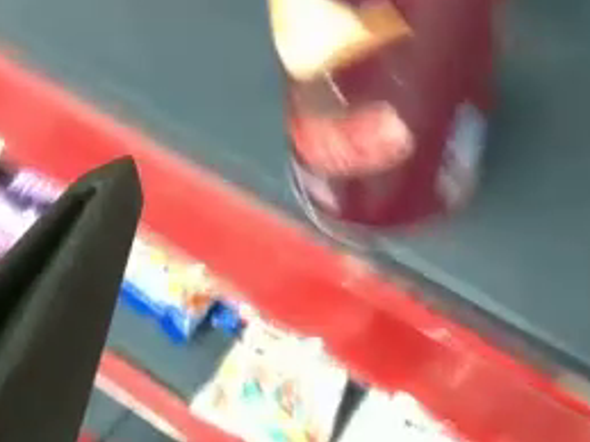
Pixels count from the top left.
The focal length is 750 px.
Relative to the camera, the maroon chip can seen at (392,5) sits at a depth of 15.1 cm.
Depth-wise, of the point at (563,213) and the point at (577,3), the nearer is the point at (563,213).
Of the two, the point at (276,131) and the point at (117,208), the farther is the point at (276,131).
